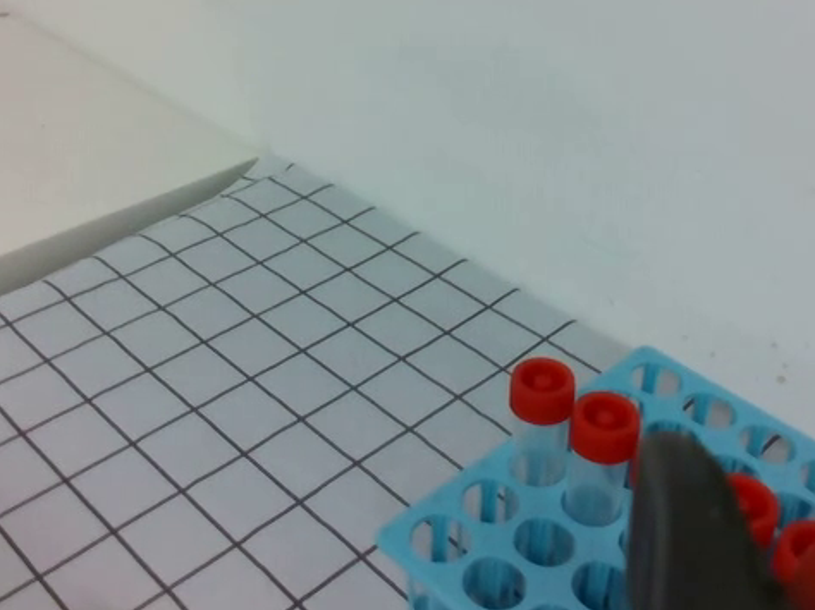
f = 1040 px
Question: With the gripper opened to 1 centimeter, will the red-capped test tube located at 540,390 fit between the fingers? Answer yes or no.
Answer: no

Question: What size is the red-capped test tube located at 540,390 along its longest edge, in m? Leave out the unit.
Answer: 0.054

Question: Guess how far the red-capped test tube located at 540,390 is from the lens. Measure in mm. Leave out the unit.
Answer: 444

